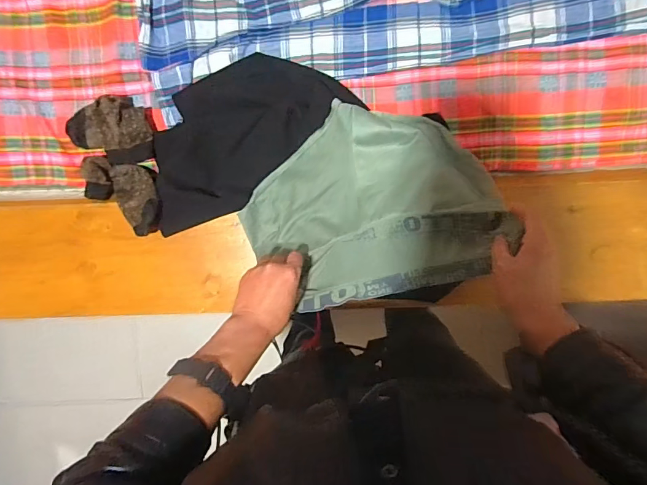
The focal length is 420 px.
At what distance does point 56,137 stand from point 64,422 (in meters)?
1.537

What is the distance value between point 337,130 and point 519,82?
314 mm

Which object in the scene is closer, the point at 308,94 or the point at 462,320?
the point at 308,94

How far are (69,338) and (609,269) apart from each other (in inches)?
76.76

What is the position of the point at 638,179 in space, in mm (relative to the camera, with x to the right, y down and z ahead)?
(513, -102, 690)

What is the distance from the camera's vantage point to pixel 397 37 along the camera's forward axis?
705mm

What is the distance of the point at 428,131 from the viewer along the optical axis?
2.205 ft

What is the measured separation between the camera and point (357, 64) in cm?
71.7

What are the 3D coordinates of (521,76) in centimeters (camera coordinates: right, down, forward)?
(32.4, -27.2, 69.3)

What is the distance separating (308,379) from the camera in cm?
55.8

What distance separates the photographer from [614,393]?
0.391 m

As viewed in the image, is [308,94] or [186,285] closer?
[308,94]

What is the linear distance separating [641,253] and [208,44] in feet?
2.632

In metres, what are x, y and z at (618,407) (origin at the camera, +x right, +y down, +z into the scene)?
(0.268, 0.150, 0.386)

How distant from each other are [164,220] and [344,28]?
0.445 m

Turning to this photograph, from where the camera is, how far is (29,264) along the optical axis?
77.7cm

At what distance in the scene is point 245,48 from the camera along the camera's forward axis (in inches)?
28.10

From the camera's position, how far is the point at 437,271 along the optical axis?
0.591m

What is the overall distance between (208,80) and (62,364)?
1.674 metres

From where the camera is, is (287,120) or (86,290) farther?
(86,290)

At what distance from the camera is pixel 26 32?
2.387 ft
